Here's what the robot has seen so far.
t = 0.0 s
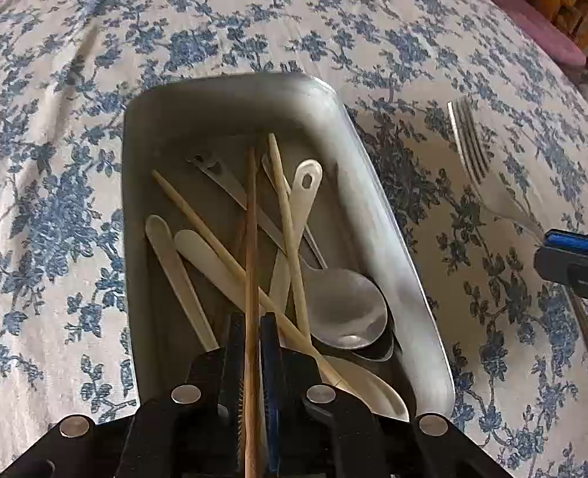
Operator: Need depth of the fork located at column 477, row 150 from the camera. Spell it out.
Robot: fifteen centimetres
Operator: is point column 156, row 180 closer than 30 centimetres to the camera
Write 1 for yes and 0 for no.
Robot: 1
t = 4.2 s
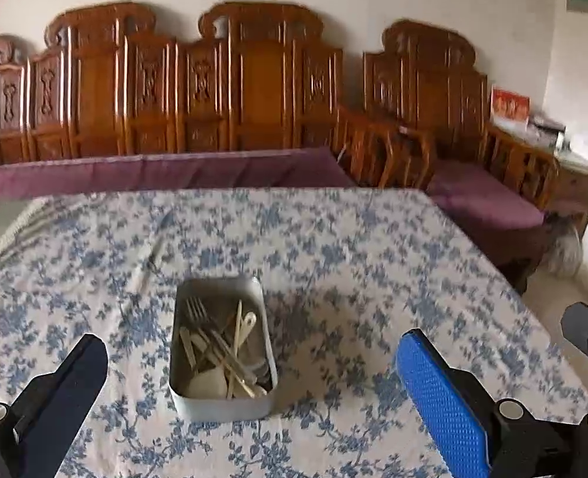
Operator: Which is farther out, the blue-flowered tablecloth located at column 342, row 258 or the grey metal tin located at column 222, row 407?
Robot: the blue-flowered tablecloth
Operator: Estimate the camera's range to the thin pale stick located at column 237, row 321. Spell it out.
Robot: fifty centimetres
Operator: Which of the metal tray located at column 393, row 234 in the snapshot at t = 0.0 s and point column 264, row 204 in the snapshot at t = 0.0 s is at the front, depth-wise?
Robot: the metal tray located at column 393, row 234 in the snapshot at t = 0.0 s
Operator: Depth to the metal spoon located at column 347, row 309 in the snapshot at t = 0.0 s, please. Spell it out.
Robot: eighteen centimetres
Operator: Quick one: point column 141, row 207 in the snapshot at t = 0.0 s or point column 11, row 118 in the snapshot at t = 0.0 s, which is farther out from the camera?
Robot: point column 11, row 118 in the snapshot at t = 0.0 s
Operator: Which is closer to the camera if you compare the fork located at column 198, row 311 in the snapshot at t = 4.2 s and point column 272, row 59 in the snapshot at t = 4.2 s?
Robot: the fork located at column 198, row 311 in the snapshot at t = 4.2 s
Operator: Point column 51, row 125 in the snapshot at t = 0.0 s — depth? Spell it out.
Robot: twenty-two centimetres
